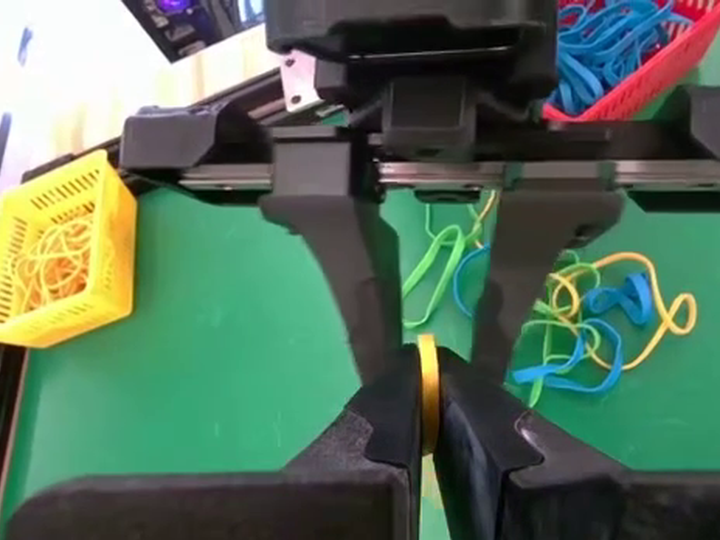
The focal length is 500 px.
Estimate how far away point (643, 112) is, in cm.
34.7
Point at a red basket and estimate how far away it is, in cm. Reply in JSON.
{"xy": [677, 59], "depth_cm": 32.0}
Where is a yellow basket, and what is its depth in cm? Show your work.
Position in the image: (81, 188)
Opposite edges: (47, 346), (54, 169)
Span in the image = √((54 - 47)² + (346 - 169)²) = 177 px
True span ≈ 15.7 cm
Depth = focal length × true span / span in the image = 500 × 15.7 / 177 = 44.4 cm
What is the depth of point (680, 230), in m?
0.304
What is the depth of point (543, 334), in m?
0.296
